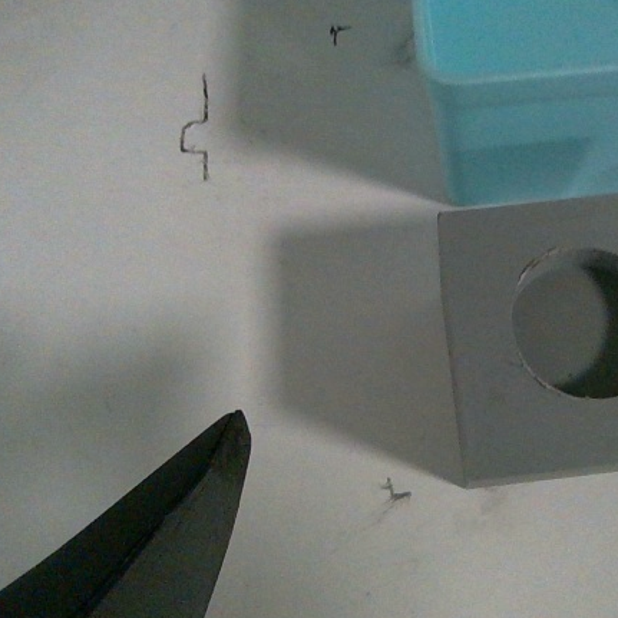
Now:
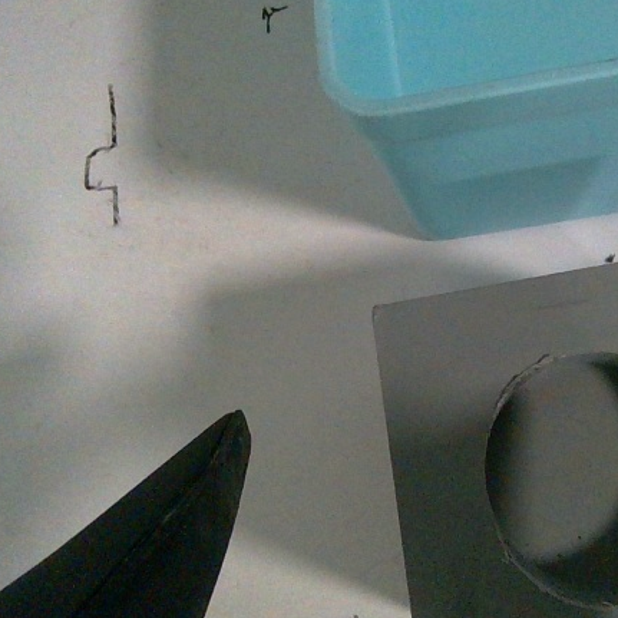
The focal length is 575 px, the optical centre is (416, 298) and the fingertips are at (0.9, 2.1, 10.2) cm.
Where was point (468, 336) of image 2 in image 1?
[502, 234]
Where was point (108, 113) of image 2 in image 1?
[201, 96]
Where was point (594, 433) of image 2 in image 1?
[582, 310]
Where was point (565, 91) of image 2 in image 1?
[577, 80]
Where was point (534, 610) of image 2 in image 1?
[542, 399]
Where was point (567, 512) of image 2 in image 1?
[562, 355]
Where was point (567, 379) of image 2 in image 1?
[565, 274]
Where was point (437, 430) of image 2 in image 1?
[480, 288]
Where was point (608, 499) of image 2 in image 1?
[590, 350]
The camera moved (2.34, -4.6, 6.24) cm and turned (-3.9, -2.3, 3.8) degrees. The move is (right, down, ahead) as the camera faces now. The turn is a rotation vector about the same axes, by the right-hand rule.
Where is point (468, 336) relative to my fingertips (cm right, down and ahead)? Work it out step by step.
Match in image 1: (502, 234)
Lens distortion: small
Corrected for the turn = (502, 234) rotated by (3.9, 2.3, -3.8) degrees = (521, 187)
Parallax in y = 187 − 336 = -149 px
Pixels from centre = 187 − 298 = -111 px
Depth = (focal length × move down − pixels from centre × move ahead) / parallax = (575 × (-4.6) − (-111) × 6.24) / (-149) = (-2645 − (-692.64)) / (-149) = -1952.36 / (-149) = 13.1 cm
Right of the camera = (x − centre x) × depth / focal length = (468 − 416) × 13.1 / 575 = 1.2 cm
Down from the camera = (y − centre y) × depth / focal length = (336 − 298) × 13.1 / 575 = 0.9 cm
From the fingertips = (right, down, depth) − fingertips = (1.2, 0.9, 13.1) − (0.9, 2.1, 10.2) = (0.3, -1.2, 2.9) cm
If I closed now, would that point be between the fingertips? no
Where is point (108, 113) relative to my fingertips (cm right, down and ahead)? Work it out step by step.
Match in image 1: (201, 96)
Lens distortion: small
Corrected for the turn = (201, 96) rotated by (3.9, 2.3, -3.8) degrees = (208, 69)
Parallax in x = 208 − 108 = 100 px
Pixels from centre = 208 − 416 = -208 px
Depth = (focal length × move right − pixels from centre × move ahead) / parallax = (575 × 2.34 − (-208) × 6.24) / 100 = (1345.5 − (-1297.92)) / 100 = 2643.42 / 100 = 26.4 cm
Right of the camera ≈ -14.3 cm
Down from the camera ≈ -8.6 cm
From the fingertips = (right, down, depth) − fingertips = (-14.3, -8.6, 26.4) − (0.9, 2.1, 10.2) = (-15.2, -10.7, 16.2) cm
If I closed now, would that point be between the fingertips? no
